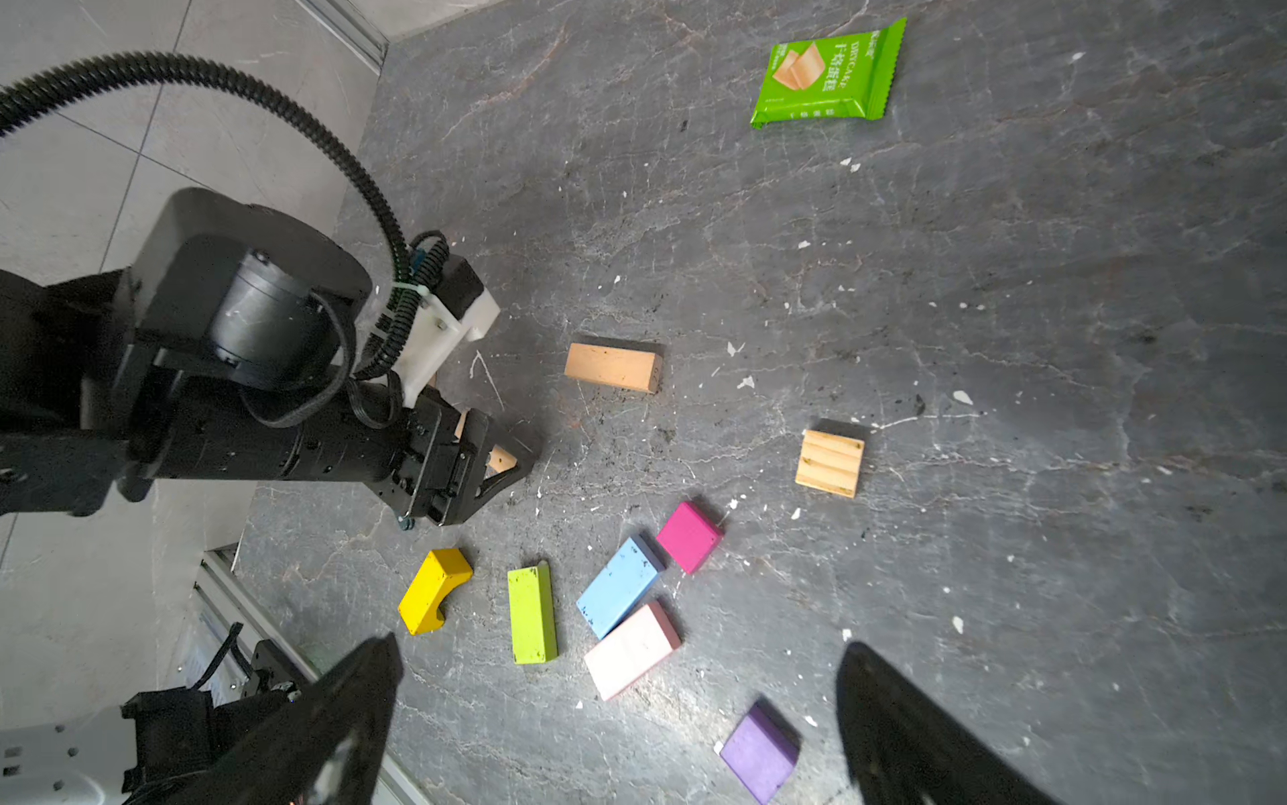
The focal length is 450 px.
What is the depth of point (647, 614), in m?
0.279
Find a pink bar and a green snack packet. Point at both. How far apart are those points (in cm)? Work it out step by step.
Pink bar: at (641, 641), depth ≈ 27.8 cm
Green snack packet: at (828, 76), depth ≈ 28.3 cm
Difference across the image ≈ 35.2 cm
Depth difference = 28.3 - 27.8 = 0.5 cm
Distance = sqrt(difference across the image^2 + depth difference^2) = sqrt(35.2^2 + 0.5^2) = 35.2 cm
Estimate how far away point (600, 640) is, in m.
0.308
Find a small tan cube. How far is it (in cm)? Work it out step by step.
Pixel: (828, 454)
Edge pixels: (824, 490), (835, 435)
Apparent size = sqrt((835 - 824)^2 + (490 - 435)^2) = 56 px
True size ≈ 2.9 cm
Depth = focal length * true size / apparent size = 450 * 2.9 / 56 = 23.3 cm
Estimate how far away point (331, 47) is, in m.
0.646
